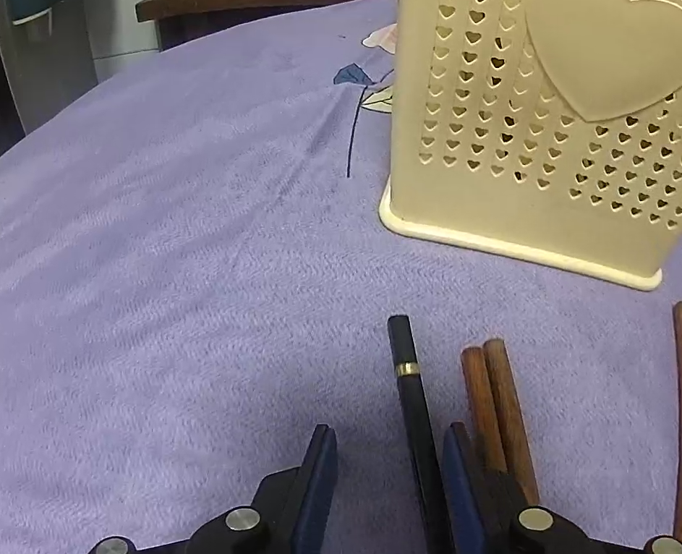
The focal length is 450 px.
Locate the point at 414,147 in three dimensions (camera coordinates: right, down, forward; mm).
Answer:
(25, -47, 154)

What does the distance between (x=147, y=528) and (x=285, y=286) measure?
97mm

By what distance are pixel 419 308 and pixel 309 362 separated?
0.145 ft

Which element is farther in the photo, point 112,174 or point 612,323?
point 112,174

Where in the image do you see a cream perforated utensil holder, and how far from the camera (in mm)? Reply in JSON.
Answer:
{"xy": [570, 78], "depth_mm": 113}

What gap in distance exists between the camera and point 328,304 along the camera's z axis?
159 mm

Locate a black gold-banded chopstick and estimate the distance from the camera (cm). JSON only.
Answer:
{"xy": [410, 388], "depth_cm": 13.3}

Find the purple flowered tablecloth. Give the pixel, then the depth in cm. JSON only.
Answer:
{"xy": [171, 272], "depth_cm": 17.0}

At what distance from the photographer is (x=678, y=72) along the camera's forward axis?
9.6 cm

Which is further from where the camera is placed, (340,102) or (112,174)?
(340,102)

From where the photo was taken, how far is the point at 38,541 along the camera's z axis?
0.099 meters

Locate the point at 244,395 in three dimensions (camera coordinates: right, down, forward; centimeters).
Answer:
(-3.1, 3.7, 13.6)

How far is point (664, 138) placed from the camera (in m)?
0.115

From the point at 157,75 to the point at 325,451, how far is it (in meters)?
0.314

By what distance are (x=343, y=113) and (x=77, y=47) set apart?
766mm

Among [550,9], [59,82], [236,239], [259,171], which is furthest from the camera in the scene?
[59,82]

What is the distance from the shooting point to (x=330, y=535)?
10.7 centimetres

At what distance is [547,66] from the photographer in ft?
0.371

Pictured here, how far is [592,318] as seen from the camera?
15.3cm

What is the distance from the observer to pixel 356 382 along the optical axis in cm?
13.8
